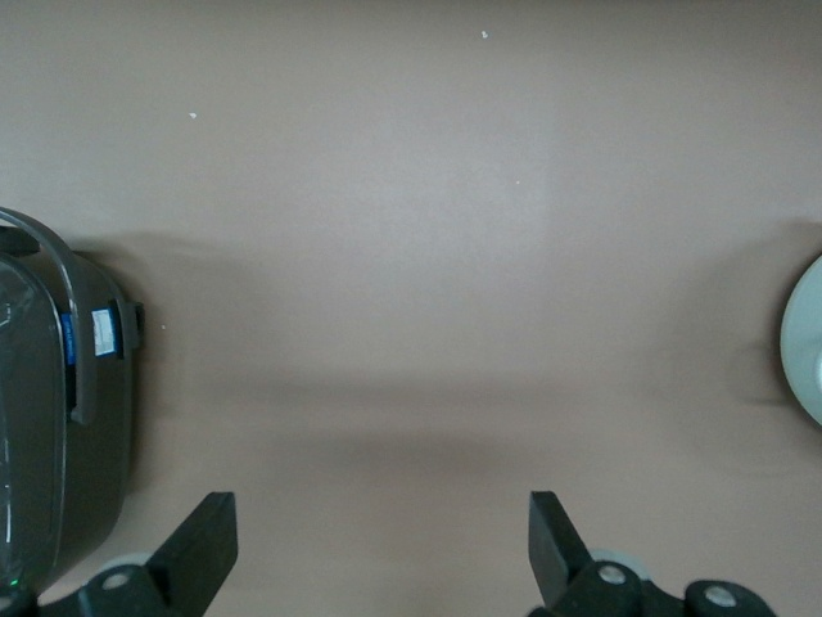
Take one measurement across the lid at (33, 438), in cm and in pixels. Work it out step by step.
Real size: about 26.2 cm
Endpoints: (33, 277), (33, 575)
Size in pixels = 575 - 277 = 298 px
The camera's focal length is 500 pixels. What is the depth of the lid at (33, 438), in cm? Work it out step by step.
Distance = focal length * real size / size in pixels = 500 * 26.2 / 298 = 44.0 cm
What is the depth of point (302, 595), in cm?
59.9
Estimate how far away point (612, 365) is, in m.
0.57
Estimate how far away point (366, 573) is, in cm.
59.4
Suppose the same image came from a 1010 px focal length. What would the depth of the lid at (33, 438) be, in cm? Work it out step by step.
Distance = focal length * real size / size in pixels = 1010 * 26.2 / 298 = 88.8 cm
